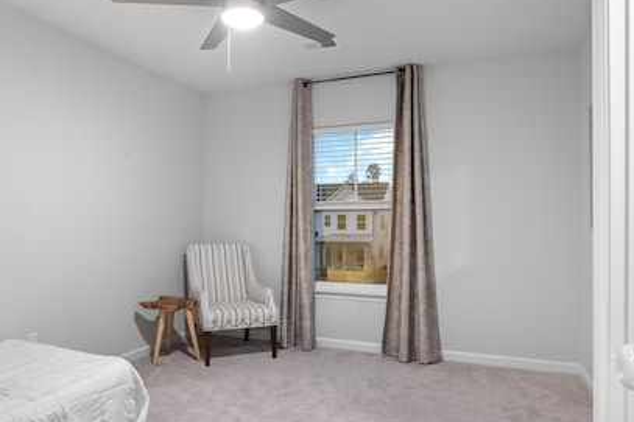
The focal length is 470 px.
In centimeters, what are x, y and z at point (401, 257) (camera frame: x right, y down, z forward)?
(71, 41, 412)

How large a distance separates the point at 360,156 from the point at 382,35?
4.04ft

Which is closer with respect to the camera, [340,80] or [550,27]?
[550,27]

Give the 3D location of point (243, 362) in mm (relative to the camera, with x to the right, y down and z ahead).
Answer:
(-632, 1294, 3844)

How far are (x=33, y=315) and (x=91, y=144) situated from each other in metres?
1.36

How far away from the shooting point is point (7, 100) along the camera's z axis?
9.26 ft

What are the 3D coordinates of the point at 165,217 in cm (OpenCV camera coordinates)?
(-145, 6, 432)

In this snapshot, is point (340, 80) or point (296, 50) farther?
point (340, 80)

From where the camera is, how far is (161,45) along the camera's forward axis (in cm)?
359

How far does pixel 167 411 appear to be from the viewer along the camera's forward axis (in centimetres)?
273

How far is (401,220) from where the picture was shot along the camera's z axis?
415 cm

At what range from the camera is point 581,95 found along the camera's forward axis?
3.82 meters

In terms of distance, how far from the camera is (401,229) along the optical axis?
4140 millimetres

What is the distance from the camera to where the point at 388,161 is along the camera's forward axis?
4.48 m

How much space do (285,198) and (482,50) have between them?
6.68ft

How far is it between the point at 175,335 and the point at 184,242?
935 mm

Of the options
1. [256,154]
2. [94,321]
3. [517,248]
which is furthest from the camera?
[256,154]

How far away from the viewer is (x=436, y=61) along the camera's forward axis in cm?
421

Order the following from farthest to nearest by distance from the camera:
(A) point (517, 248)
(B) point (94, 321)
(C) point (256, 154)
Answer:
(C) point (256, 154), (A) point (517, 248), (B) point (94, 321)

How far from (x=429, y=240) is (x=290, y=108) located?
1.83m

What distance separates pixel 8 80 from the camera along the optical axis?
2.84 metres

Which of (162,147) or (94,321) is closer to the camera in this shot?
(94,321)

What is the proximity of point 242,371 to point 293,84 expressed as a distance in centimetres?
272
